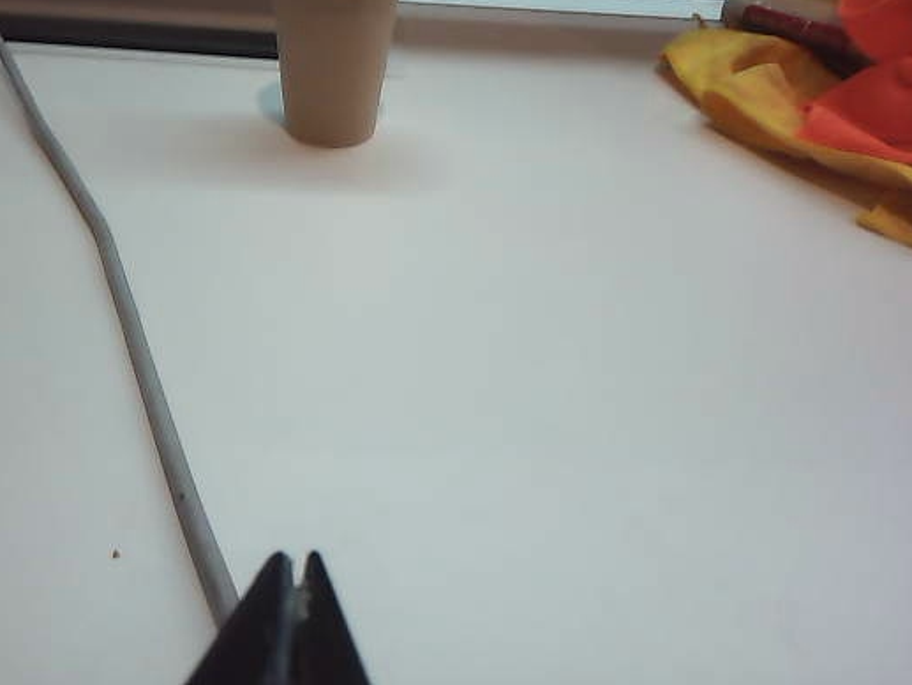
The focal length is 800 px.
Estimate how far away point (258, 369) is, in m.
0.30
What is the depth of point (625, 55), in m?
0.61
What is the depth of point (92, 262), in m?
0.35
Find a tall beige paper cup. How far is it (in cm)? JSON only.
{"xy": [336, 36], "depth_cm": 41.4}
